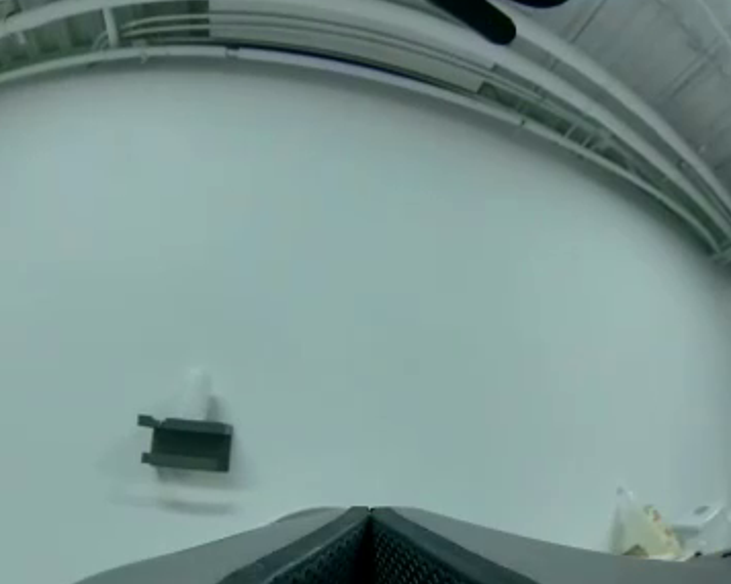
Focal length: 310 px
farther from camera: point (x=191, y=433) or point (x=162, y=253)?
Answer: Point (x=162, y=253).
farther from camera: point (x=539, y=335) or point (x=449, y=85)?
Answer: Point (x=449, y=85).
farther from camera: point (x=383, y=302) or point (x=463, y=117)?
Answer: Point (x=463, y=117).
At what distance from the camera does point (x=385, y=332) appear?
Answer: 29.6 in.
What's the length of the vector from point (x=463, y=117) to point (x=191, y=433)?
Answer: 65.2 in.
